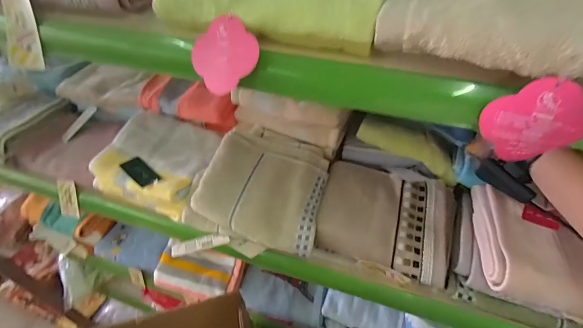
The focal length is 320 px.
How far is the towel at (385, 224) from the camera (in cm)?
47.2
